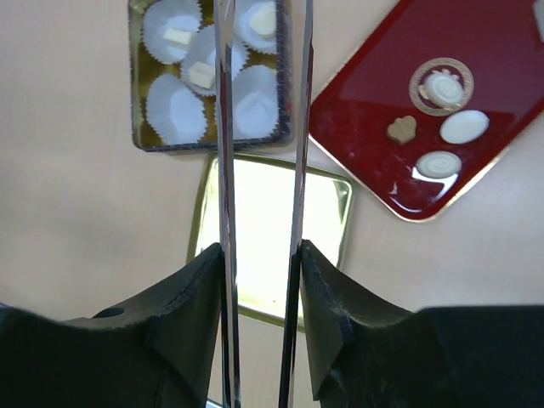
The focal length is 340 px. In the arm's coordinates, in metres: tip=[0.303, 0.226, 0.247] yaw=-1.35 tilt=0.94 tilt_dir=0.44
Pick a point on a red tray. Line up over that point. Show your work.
Red tray: pixel (491, 36)
Going straight down, the gripper lands at: (328, 230)
Error right in the image ≈ 0.154 m
Error up in the image ≈ 0.180 m
Image right, in the arm's axes = (cos(yaw), sin(yaw)) = (cos(-1.35), sin(-1.35)) = (0.219, -0.976)
Image up, in the arm's axes = (-sin(yaw), cos(yaw)) = (0.976, 0.219)
Move = error right × image right + error up × image up = 0.154 × (0.219, -0.976) + 0.180 × (0.976, 0.219) = (0.209, -0.111) m
New position = tip + move = (0.303, 0.226) + (0.209, -0.111) = (0.512, 0.115) m
Length of the move = √(0.209² + (-0.111)²) = 0.237 m
Lined up to begin with (within 0.02 m)? 0.237 ≥ 0.02, so no
